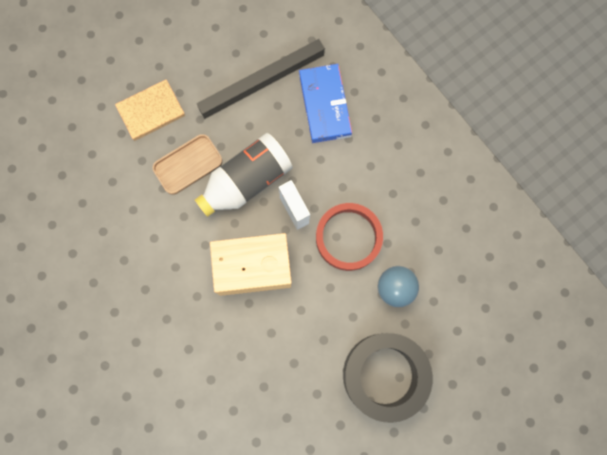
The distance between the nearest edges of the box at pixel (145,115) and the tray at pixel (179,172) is 4.0 centimetres.
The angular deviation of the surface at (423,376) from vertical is 89°.
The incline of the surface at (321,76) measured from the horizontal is 0°.
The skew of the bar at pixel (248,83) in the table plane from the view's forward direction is 55°.
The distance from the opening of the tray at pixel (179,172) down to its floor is 0.9 centimetres.
